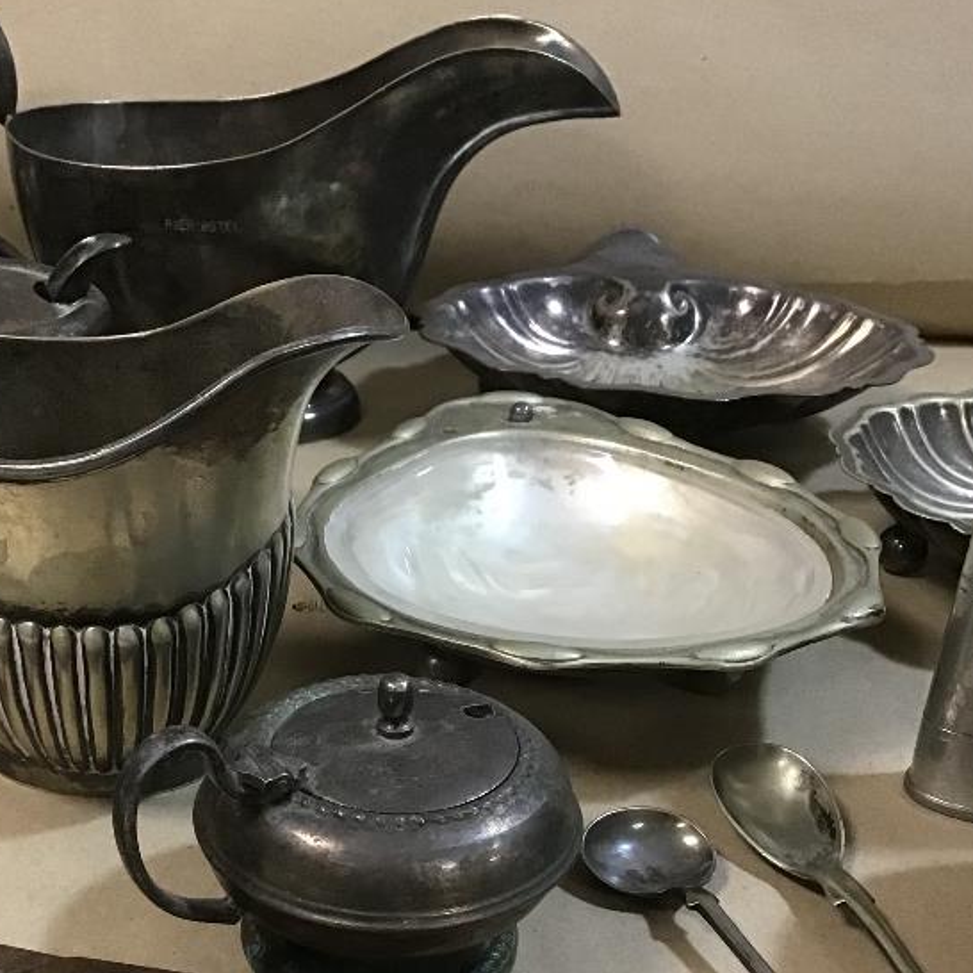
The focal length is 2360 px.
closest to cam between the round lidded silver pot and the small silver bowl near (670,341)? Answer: the round lidded silver pot
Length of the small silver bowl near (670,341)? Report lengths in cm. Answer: About 14.3 cm, I think.
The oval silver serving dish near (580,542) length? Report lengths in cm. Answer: Looks like 13.7 cm.
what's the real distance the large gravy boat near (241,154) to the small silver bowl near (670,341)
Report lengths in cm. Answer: Somewhere around 13.1 cm.
